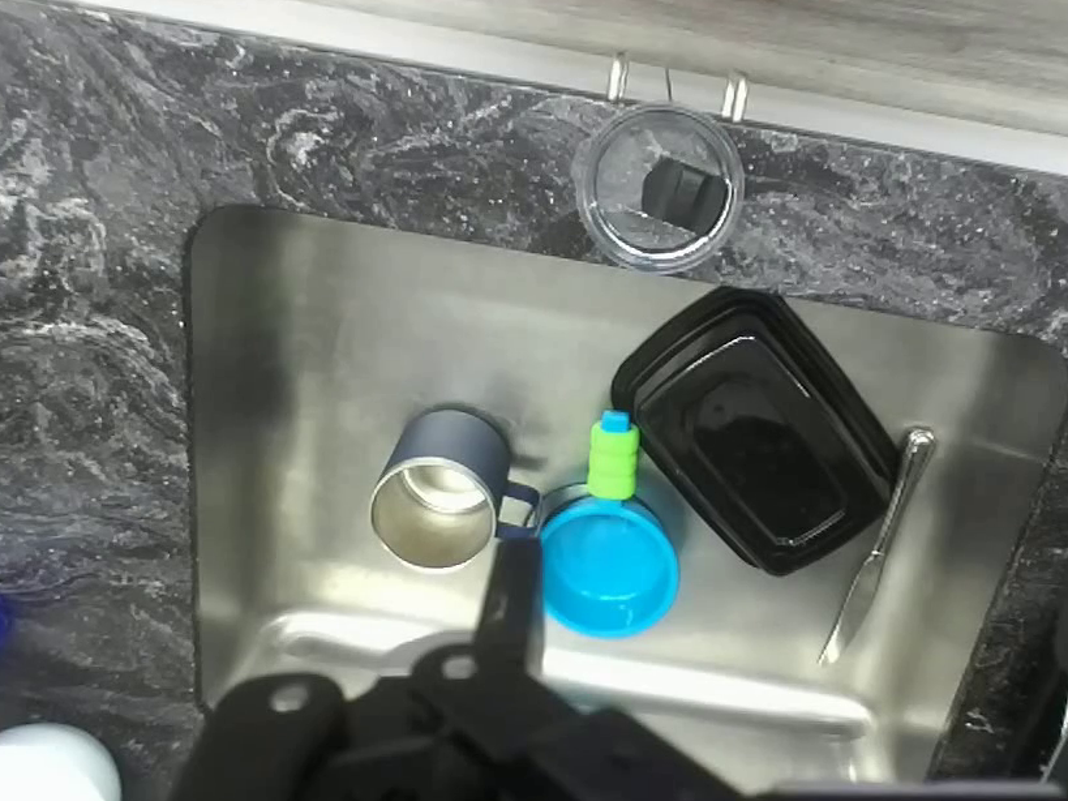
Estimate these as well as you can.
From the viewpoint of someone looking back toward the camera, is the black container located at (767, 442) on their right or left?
left
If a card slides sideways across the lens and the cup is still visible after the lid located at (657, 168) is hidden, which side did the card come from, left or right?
right
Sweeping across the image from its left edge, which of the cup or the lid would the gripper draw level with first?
the cup
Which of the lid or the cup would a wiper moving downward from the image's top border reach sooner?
the lid
